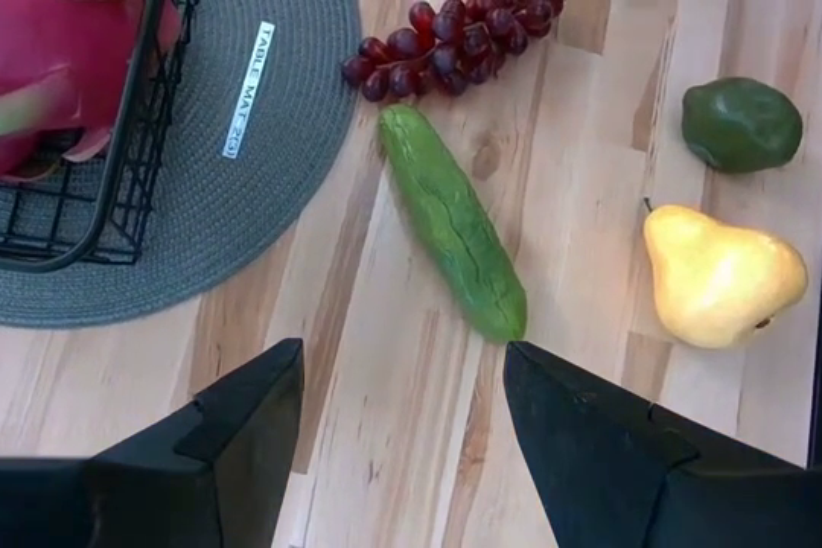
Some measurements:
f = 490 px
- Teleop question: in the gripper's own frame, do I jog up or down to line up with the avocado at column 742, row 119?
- up
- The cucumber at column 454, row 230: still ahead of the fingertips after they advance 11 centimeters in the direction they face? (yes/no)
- yes
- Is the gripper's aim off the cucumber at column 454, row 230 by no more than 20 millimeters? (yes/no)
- no
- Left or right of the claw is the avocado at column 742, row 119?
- right
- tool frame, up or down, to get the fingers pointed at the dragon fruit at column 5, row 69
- up
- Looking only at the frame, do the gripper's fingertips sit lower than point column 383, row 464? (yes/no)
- no
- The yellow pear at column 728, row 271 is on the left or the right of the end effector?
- right
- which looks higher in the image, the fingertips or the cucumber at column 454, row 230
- the cucumber at column 454, row 230
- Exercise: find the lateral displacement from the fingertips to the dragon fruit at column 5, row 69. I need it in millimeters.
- 146 millimeters to the left
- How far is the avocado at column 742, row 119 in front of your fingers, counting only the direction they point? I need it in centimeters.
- about 22.0 centimeters
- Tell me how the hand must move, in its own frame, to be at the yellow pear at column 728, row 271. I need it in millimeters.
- 183 millimeters to the right, 31 millimeters down and 152 millimeters forward
